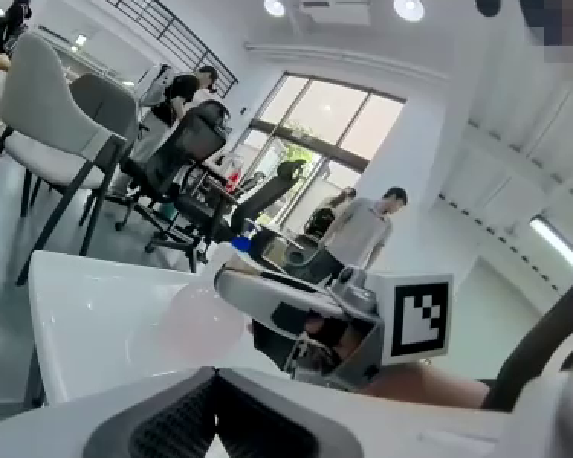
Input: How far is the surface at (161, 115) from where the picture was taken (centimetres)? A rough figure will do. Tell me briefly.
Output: The surface at (161, 115) lies at roughly 157 centimetres from the camera.
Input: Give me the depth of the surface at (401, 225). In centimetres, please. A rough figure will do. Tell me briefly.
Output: Relative to the camera, the surface at (401, 225) sits at a depth of 402 centimetres.
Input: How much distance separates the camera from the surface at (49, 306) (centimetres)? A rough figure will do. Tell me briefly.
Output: In this image, the depth of the surface at (49, 306) is roughly 14 centimetres.
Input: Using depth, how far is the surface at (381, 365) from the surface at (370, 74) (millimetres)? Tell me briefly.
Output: The straight-line distance between the surface at (381, 365) and the surface at (370, 74) is 6275 millimetres.
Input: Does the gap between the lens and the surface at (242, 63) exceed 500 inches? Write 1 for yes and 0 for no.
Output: 0
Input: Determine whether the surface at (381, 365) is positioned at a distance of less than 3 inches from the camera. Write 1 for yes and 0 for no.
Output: 0
